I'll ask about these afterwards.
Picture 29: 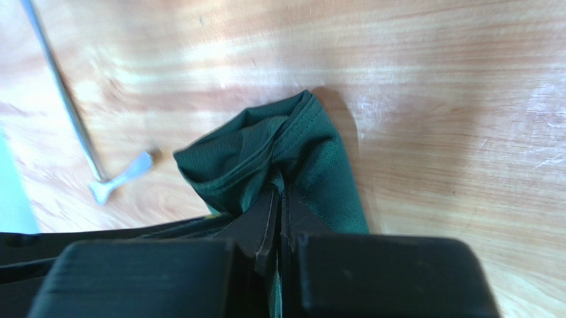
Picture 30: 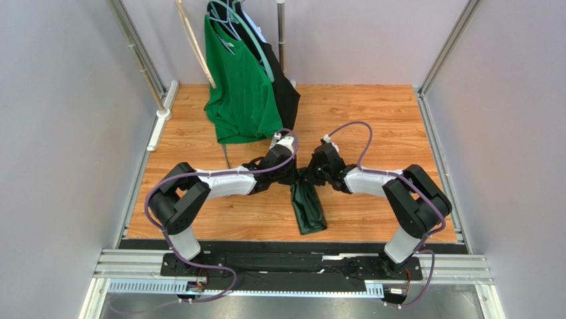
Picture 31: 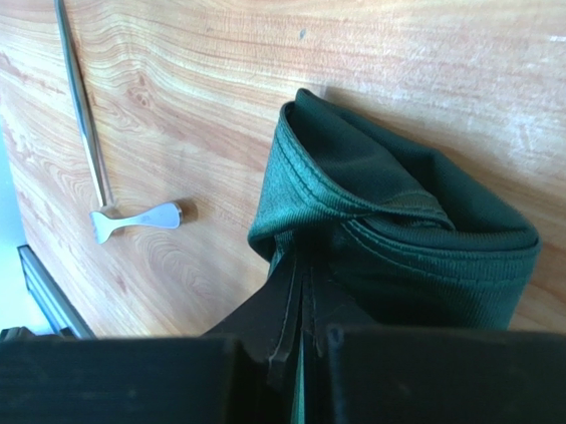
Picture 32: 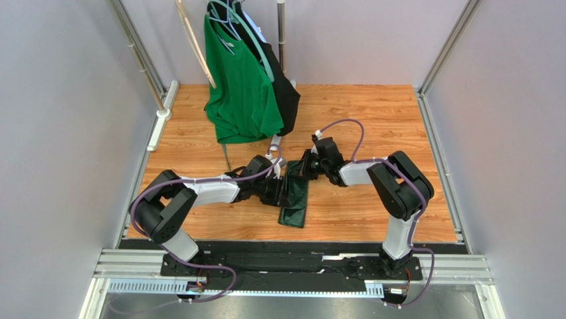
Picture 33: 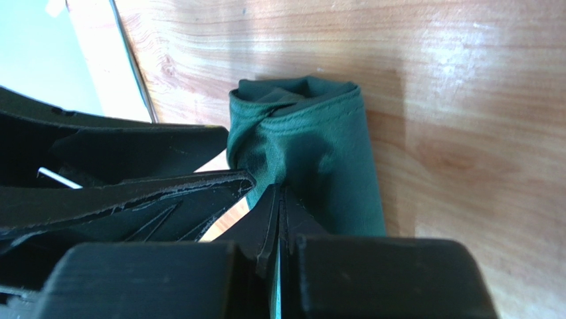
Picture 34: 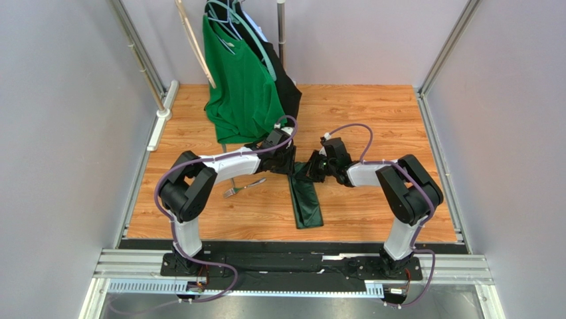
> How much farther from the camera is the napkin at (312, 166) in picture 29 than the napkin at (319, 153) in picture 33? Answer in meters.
0.028m
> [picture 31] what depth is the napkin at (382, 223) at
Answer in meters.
0.106m
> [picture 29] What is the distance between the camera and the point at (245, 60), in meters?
0.156m
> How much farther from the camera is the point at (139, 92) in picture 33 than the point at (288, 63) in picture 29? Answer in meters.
0.175m
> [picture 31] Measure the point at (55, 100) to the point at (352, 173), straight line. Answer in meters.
0.324m
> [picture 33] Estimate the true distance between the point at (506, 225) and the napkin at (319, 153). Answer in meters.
0.063m
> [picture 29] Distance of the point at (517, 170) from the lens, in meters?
0.103m
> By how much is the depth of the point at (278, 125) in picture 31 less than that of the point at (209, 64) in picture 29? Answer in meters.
0.043m
